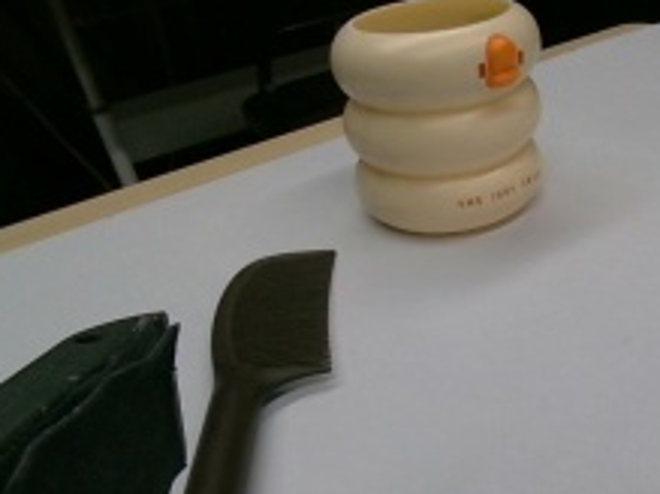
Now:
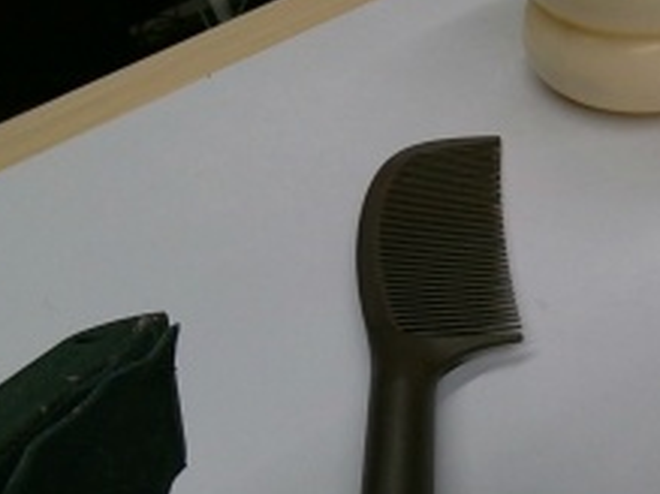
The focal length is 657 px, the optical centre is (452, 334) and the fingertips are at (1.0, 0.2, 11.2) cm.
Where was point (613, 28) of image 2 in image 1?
[408, 172]
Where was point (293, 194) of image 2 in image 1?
[169, 291]
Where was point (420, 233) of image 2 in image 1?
[269, 305]
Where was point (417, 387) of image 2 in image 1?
[246, 403]
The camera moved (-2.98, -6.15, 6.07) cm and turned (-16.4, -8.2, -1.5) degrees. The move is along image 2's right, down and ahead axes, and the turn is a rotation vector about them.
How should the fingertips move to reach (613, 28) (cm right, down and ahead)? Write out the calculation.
In image 1: (408, 172)
Lens distortion: small
Without the rotation = (408, 172) rotated by (16.4, 8.2, 1.5) degrees = (511, -50)
Shift in x = 511 - 613 = -102 px
Pixels from centre = 511 - 452 = 59 px
Depth = (focal length * move right - pixels from centre * move ahead) / shift = (657 * (-2.98) - 59 * 6.07) / (-102) = (-1957.86 - 358.13) / (-102) = -2315.99 / (-102) = 22.7 cm
Right of the camera = (x - centre x) * depth / focal length = (613 - 452) * 22.7 / 657 = 5.6 cm
Down from the camera = (y - centre y) * depth / focal length = (28 - 334) * 22.7 / 657 = -10.6 cm
From the fingertips = (right, down, depth) - fingertips = (5.6, -10.6, 22.7) - (1.0, 0.2, 11.2) = (4.6, -10.8, 11.5) cm
Would closing now pinch that exact spot? no
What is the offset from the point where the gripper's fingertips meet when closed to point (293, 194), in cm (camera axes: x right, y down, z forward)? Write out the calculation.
In image 1: (169, 291)
Lens distortion: small
Without the rotation = (169, 291) rotated by (16.4, 8.2, 1.5) degrees = (265, 94)
Shift in y = 94 - 194 = -100 px
Pixels from centre = 94 - 334 = -240 px
Depth = (focal length * move down - pixels from centre * move ahead) / shift = (657 * (-6.15) - (-240) * 6.07) / (-100) = (-4040.55 - (-1456.8)) / (-100) = -2583.75 / (-100) = 25.8 cm
Right of the camera = (x - centre x) * depth / focal length = (293 - 452) * 25.8 / 657 = -6.2 cm
Down from the camera = (y - centre y) * depth / focal length = (194 - 334) * 25.8 / 657 = -5.5 cm
From the fingertips = (right, down, depth) - fingertips = (-6.2, -5.5, 25.8) - (1.0, 0.2, 11.2) = (-7.2, -5.7, 14.6) cm
Would closing now pinch that exact spot? no
